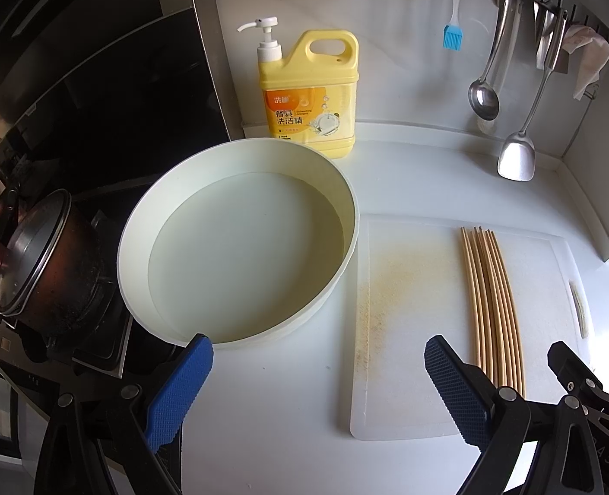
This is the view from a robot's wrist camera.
Input: Find the board and give the pixel.
Output: (410, 302)
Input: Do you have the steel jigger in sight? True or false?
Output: false
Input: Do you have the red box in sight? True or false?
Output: false
Input: Is the camera more than 30 in away from the yellow dish-soap jug? True or false?
Output: false
